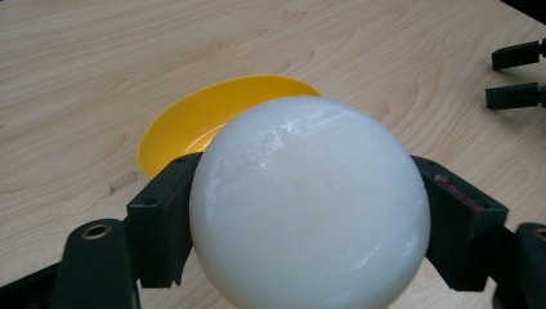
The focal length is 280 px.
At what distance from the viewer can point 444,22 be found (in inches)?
14.86

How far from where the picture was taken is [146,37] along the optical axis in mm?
296

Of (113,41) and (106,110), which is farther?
(113,41)

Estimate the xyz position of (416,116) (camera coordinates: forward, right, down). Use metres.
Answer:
(0.276, 0.142, -0.038)

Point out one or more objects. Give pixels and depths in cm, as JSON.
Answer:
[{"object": "yellow bowl", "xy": [195, 119], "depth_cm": 19.2}, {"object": "white ball", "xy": [309, 207], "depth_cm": 6.8}]

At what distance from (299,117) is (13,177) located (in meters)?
0.23

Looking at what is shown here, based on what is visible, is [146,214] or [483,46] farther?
[483,46]

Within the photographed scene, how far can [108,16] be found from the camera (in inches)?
12.12

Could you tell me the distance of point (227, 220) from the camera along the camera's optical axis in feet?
0.23

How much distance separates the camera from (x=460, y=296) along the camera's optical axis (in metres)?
0.19

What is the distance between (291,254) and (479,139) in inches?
11.24

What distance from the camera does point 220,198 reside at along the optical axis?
71mm

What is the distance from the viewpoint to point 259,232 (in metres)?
0.07

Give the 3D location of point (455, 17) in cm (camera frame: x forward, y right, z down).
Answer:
(38.8, 25.5, -19.2)

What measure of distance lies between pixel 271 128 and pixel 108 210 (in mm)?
171

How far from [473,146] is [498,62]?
0.14 metres

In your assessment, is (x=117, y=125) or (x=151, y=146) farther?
(x=117, y=125)

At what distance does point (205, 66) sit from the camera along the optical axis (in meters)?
0.28
